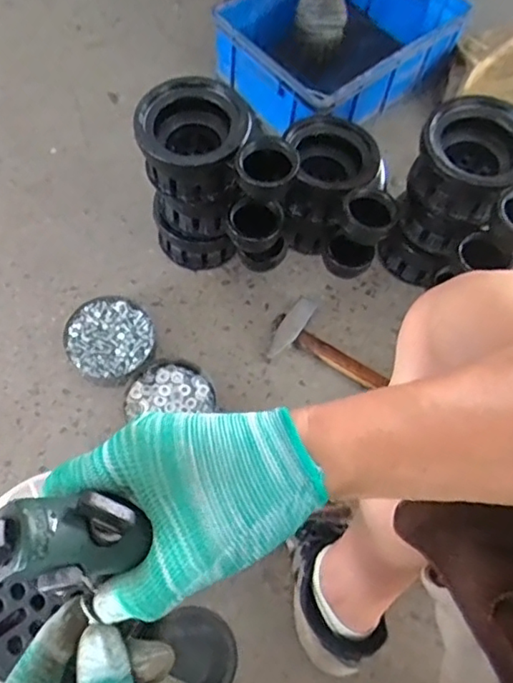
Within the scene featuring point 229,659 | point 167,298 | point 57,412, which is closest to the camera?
point 229,659

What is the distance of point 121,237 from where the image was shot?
928 mm

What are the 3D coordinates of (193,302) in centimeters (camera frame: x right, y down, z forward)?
(-10.1, -6.2, 89.4)

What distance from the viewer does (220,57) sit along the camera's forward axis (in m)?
0.996

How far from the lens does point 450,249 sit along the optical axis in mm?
821

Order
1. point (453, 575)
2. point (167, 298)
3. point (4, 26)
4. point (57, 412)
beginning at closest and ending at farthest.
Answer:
1. point (453, 575)
2. point (57, 412)
3. point (167, 298)
4. point (4, 26)

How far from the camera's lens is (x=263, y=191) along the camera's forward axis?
2.169 feet

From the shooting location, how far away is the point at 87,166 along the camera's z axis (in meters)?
0.989

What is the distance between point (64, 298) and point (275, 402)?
364 mm

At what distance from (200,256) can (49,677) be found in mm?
670

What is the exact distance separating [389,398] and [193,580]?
0.127 metres

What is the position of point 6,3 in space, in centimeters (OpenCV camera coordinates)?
(-51.1, -69.2, 109.2)

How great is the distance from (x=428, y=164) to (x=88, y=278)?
20.82 inches

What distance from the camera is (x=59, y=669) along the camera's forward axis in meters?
0.275

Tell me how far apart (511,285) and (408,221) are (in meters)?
0.454

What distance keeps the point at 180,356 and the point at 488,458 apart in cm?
60.4

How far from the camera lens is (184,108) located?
2.385 ft

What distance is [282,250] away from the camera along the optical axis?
2.708 ft

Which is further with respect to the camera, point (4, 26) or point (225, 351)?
point (4, 26)

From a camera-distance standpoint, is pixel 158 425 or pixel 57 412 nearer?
pixel 158 425

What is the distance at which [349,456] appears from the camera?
0.277 meters

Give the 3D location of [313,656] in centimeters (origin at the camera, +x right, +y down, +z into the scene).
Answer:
(6.6, 37.0, 69.3)

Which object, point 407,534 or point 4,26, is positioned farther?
point 4,26
